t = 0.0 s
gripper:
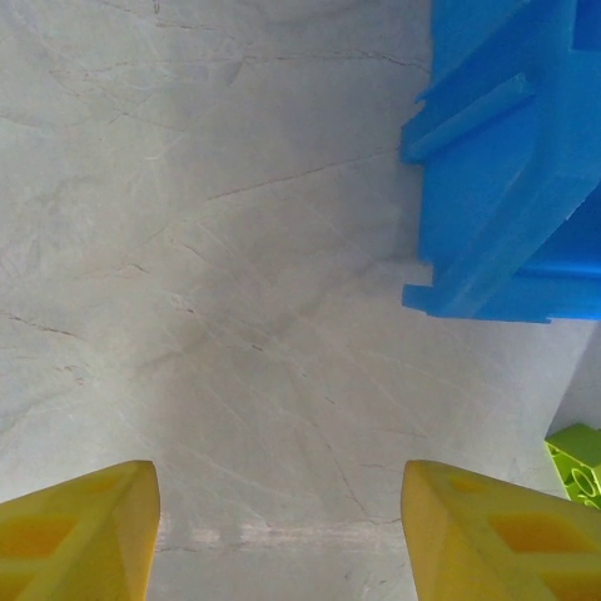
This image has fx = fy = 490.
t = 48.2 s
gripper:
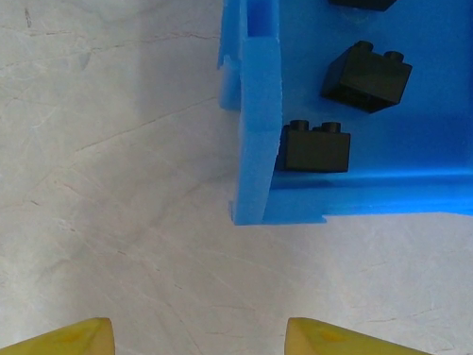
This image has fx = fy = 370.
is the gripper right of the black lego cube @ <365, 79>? nope
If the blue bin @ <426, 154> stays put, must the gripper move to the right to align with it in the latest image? yep
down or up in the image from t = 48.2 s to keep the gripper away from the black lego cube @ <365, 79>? down
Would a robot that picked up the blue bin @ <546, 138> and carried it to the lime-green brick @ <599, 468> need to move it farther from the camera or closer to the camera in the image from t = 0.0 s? farther
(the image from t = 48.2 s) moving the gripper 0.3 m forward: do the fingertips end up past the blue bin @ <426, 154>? yep
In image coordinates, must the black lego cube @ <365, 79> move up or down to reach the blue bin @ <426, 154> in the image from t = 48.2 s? down
